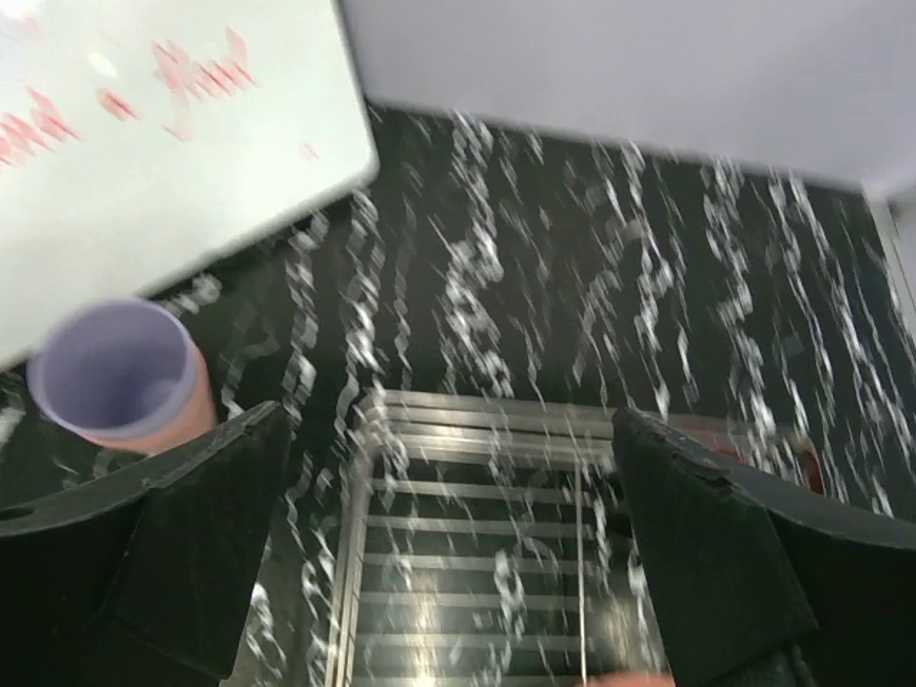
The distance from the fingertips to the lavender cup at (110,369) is thirty-four centimetres.
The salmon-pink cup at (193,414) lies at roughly thirty-seven centimetres from the camera.
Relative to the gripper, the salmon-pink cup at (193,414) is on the left.
